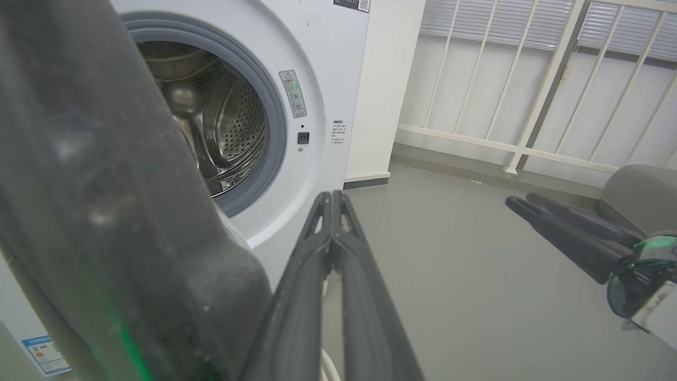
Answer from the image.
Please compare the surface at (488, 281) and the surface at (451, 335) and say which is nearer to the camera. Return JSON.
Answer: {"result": "surface at (451, 335)"}
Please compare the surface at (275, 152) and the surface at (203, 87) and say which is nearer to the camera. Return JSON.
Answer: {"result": "surface at (275, 152)"}
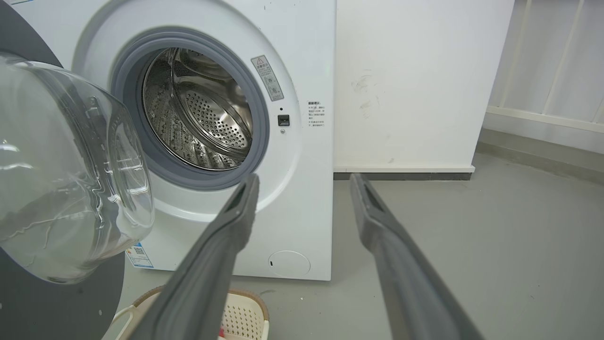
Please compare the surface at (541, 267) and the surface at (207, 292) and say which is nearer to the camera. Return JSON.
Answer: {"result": "surface at (207, 292)"}
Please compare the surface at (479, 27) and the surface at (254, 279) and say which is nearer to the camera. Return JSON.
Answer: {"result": "surface at (254, 279)"}
